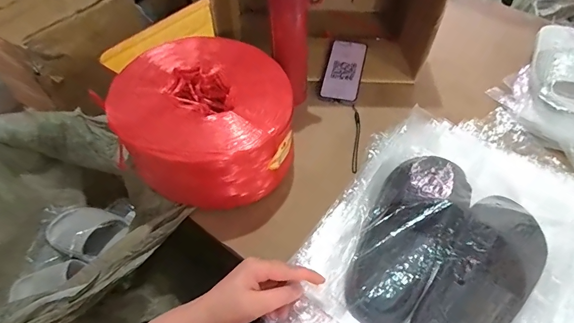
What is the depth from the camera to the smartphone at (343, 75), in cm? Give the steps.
Edges: (349, 41), (337, 101)
Real size parallel to the image plane ≈ 12.8 cm
Size in pixels = √((349 − 337)² + (101 − 41)²) = 61 px
Focal length ≈ 350 px
Depth = focal length × real size ÷ size in pixels = 350 × 12.8 ÷ 61 = 73.4 cm
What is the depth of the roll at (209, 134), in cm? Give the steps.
Edges: (102, 107), (293, 107)
Real size parallel to the image plane ≈ 31.8 cm
Size in pixels = 293 − 102 = 191 px
Depth = focal length × real size ÷ size in pixels = 350 × 31.8 ÷ 191 = 58.3 cm
